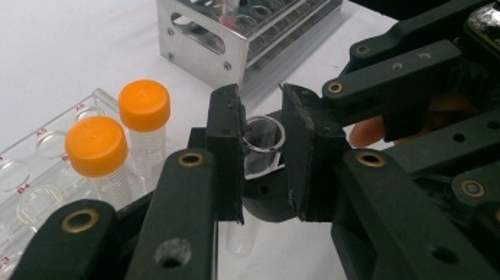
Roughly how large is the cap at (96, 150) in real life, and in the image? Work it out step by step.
Real size: about 2.1 cm
Endpoints: (89, 119), (103, 175)
Apparent size = sqrt((103 - 89)^2 + (175 - 119)^2) = 58 px
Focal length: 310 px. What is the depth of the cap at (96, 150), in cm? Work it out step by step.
Distance = focal length * real size / apparent size = 310 * 2.1 / 58 = 11.2 cm
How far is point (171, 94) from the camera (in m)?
0.30
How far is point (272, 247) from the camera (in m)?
0.21
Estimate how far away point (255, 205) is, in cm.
9.2
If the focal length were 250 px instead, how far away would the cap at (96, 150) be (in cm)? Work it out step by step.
Distance = focal length * real size / apparent size = 250 * 2.1 / 58 = 9.1 cm
